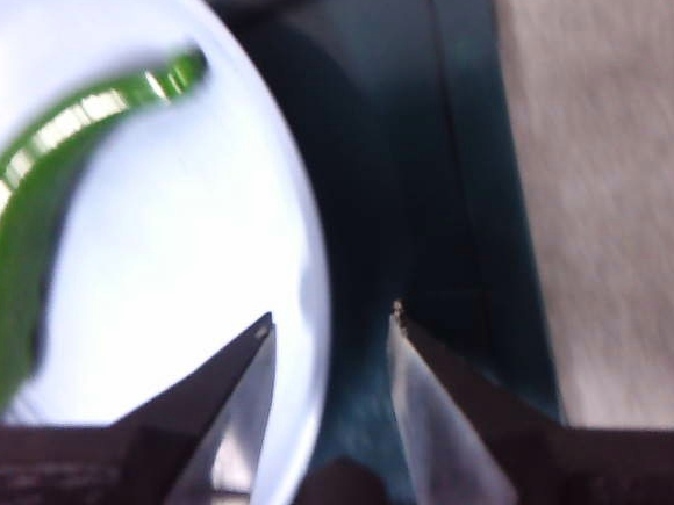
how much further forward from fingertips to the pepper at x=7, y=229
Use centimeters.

Approx. 5.6 centimeters

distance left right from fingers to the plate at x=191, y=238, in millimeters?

45 millimeters to the left

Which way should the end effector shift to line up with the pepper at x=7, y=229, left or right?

Left

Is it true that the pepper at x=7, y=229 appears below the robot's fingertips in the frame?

No

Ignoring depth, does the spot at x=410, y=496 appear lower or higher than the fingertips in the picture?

Lower

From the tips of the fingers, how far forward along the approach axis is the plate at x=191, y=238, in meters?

Approx. 0.046 meters

